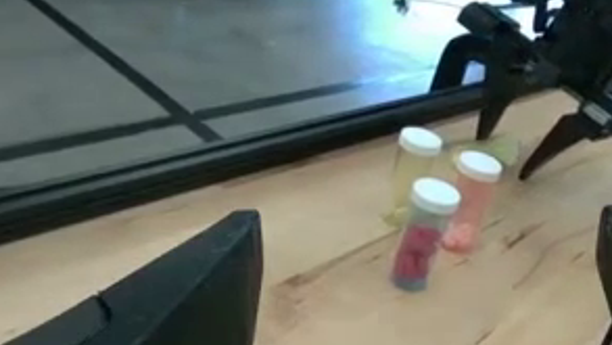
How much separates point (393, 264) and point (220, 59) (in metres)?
2.107

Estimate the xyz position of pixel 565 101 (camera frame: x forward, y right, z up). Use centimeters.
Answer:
(71.6, 28.5, 7.8)

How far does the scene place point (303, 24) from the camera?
295.1 centimetres

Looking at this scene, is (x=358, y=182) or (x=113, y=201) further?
(x=358, y=182)

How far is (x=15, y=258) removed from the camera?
350 mm

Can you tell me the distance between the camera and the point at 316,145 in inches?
20.07

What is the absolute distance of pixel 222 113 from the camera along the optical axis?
207.8cm

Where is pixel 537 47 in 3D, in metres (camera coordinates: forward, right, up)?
(0.496, 0.177, 0.095)

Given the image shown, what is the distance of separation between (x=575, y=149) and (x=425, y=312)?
12.35 inches

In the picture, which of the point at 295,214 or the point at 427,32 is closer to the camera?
the point at 295,214

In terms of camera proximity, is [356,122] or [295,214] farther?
[356,122]

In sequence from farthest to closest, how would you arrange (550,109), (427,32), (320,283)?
1. (427,32)
2. (550,109)
3. (320,283)

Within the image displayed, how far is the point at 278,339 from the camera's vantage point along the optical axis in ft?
1.098

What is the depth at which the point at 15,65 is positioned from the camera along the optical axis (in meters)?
2.133

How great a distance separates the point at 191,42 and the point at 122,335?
2.527 meters

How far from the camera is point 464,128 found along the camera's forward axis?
600 mm

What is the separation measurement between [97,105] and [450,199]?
1789 mm

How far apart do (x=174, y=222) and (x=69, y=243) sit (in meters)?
0.058

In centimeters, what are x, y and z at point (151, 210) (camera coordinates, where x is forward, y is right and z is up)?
(40.6, -8.9, -2.1)

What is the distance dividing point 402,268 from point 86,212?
0.592 feet

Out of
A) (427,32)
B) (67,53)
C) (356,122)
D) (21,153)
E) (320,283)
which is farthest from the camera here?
(427,32)

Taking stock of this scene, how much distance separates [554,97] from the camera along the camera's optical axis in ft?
2.374

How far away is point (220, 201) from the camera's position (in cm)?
42.8
